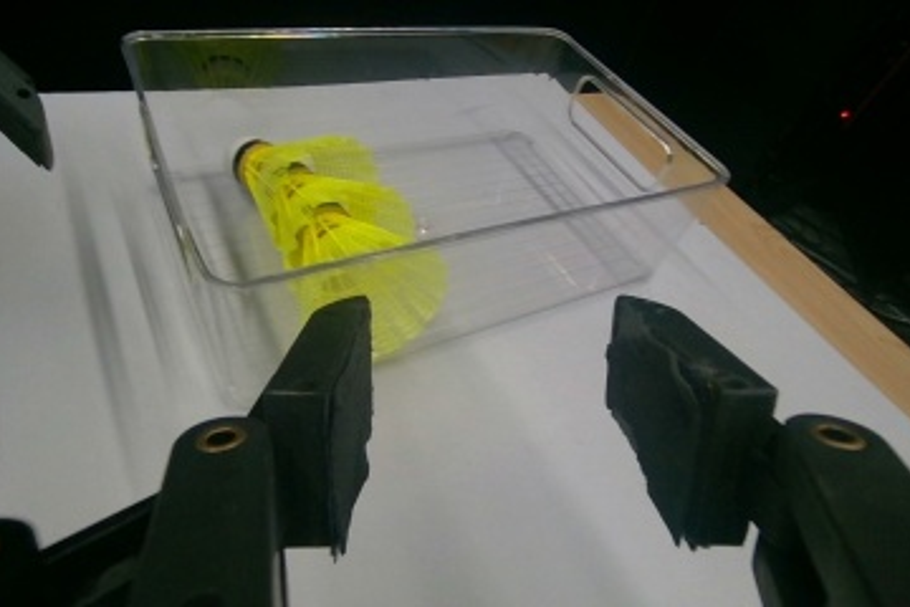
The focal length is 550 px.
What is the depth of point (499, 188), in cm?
35.7
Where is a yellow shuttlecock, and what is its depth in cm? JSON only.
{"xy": [334, 216], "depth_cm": 22.8}
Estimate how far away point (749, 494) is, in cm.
7.3
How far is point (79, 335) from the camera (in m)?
0.222
